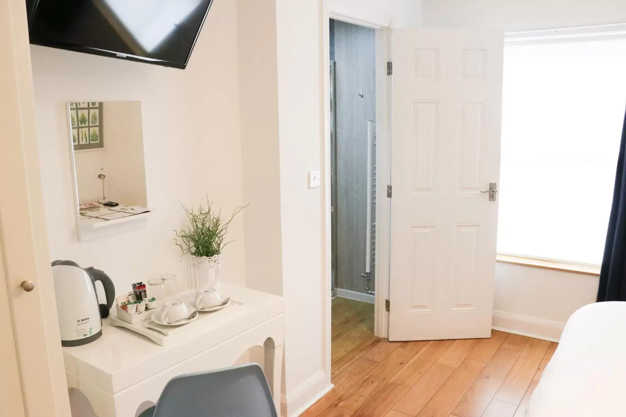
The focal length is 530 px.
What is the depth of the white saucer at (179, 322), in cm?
191.2
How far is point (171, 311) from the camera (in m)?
1.920
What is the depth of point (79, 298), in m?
1.740
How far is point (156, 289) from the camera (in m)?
2.094
